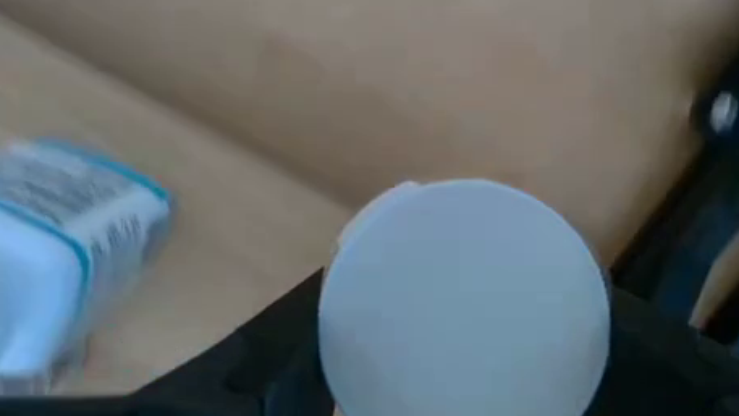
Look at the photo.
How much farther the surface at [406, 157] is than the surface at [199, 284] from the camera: 2.8 cm.
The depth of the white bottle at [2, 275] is 11.5 cm.
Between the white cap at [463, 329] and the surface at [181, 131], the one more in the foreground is the white cap at [463, 329].
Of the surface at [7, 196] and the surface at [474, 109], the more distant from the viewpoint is the surface at [474, 109].
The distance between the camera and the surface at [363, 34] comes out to 20.2 cm.
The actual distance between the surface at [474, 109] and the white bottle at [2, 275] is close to 16.0 cm.
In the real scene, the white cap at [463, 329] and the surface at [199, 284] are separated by 13.2 cm, point to point.
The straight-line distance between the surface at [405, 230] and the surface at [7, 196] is 10.9 cm.
